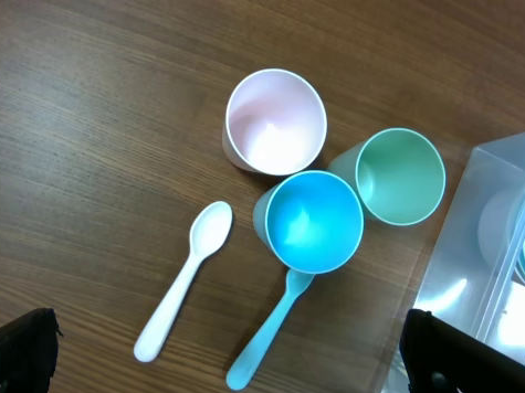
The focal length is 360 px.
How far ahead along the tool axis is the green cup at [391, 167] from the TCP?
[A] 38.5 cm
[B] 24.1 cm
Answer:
B
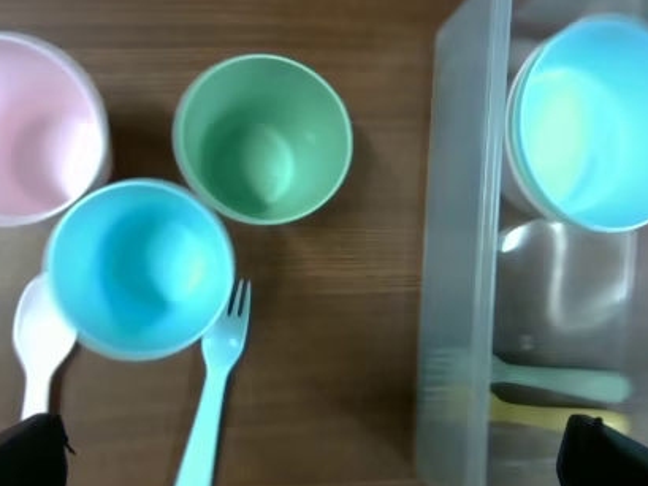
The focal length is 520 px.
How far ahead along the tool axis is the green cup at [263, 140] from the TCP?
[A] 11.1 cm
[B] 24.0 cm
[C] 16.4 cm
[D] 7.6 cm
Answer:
B
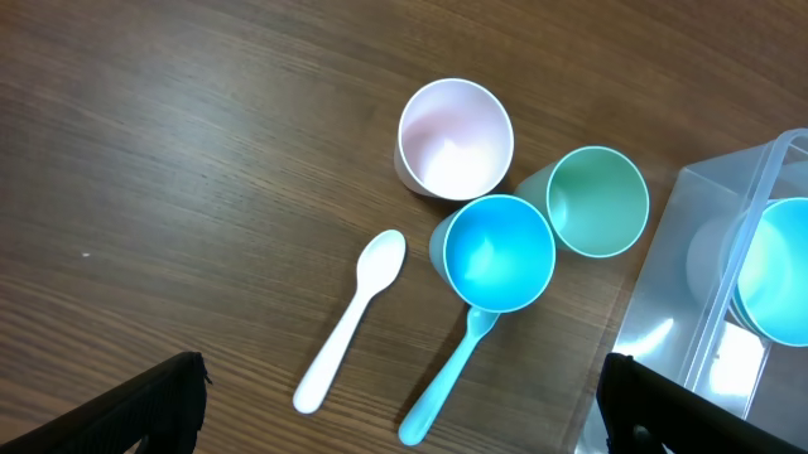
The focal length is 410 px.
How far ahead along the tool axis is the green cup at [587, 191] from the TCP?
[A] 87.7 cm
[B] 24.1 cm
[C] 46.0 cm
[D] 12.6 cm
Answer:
B
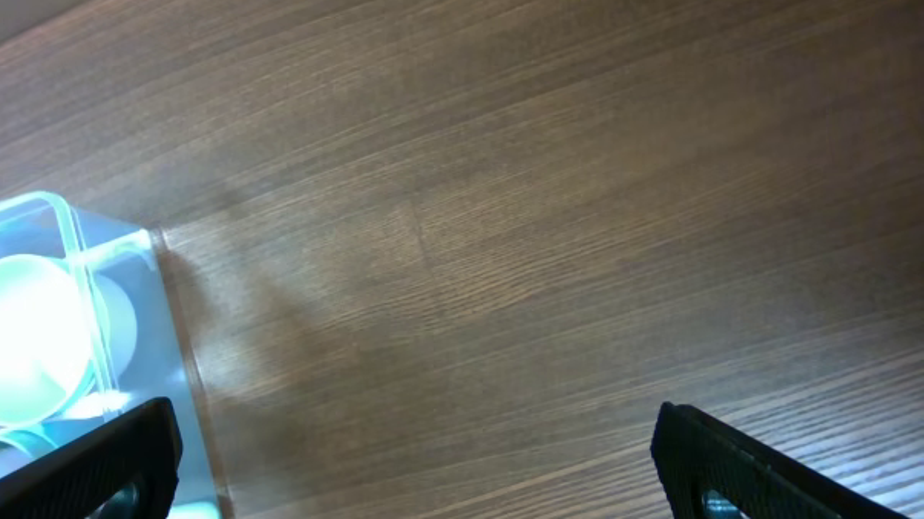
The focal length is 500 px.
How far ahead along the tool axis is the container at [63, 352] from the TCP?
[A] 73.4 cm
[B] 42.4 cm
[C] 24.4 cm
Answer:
C
